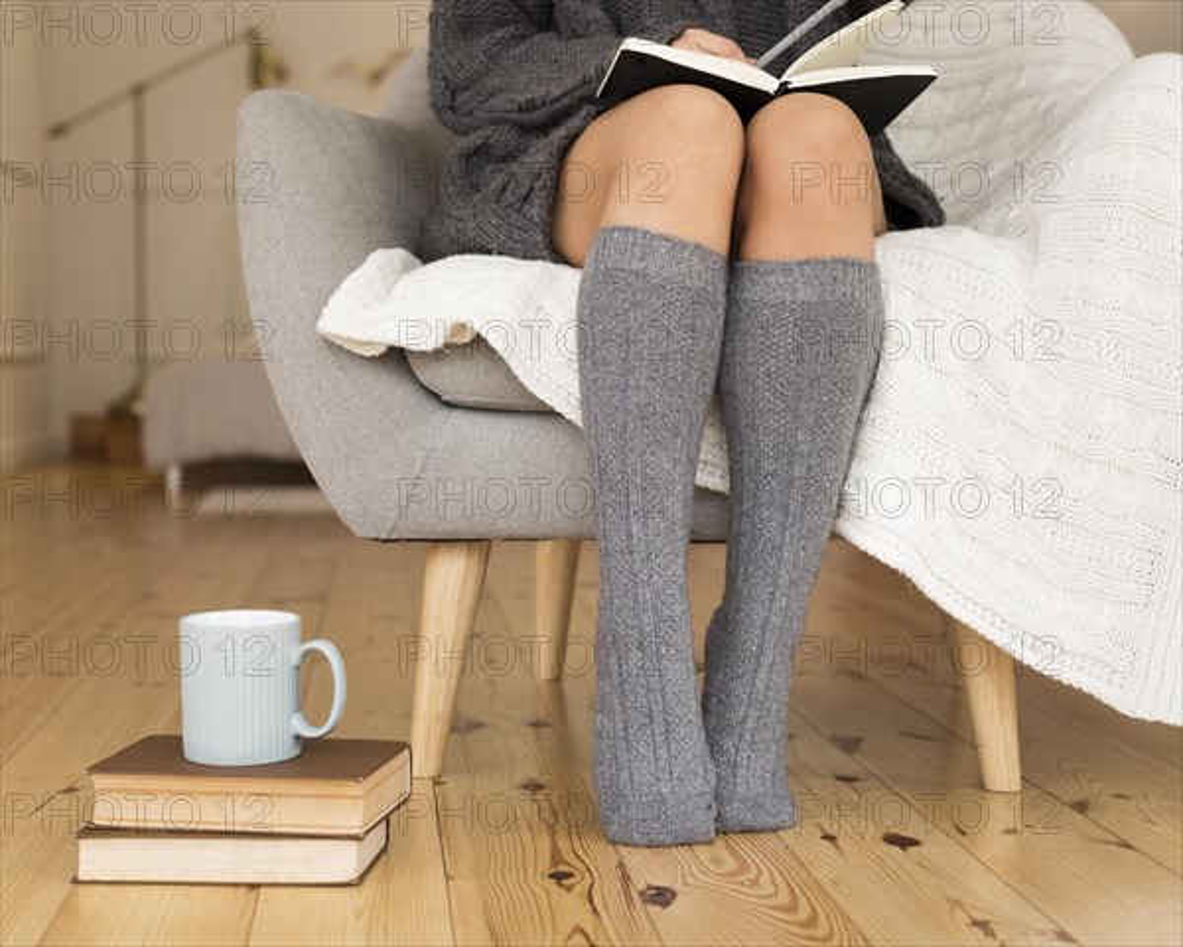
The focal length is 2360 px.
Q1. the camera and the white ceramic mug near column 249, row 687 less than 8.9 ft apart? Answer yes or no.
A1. Yes

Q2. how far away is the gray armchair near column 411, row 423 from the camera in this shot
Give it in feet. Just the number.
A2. 5.8

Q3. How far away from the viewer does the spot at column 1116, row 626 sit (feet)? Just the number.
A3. 5.6

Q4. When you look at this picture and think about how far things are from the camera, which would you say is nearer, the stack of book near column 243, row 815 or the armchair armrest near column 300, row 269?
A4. stack of book

